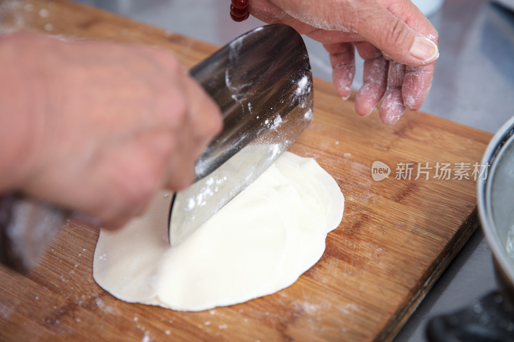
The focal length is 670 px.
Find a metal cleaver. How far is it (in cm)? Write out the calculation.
Pixel: (249, 118)
Endpoints: (174, 245), (292, 27)
Apparent size = √((292 - 174)² + (245 - 27)²) = 248 px
Physical size ≈ 17.0 cm
Distance = focal length · physical size / apparent size = 670 · 17.0 / 248 = 45.9 cm
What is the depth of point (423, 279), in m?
0.443
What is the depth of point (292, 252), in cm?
45.1
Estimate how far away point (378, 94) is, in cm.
55.7
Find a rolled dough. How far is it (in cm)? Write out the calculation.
Pixel: (226, 242)
Endpoints: (101, 285), (344, 202)
Apparent size = √((344 - 101)² + (285 - 202)²) = 257 px
Physical size ≈ 17.4 cm
Distance = focal length · physical size / apparent size = 670 · 17.4 / 257 = 45.4 cm
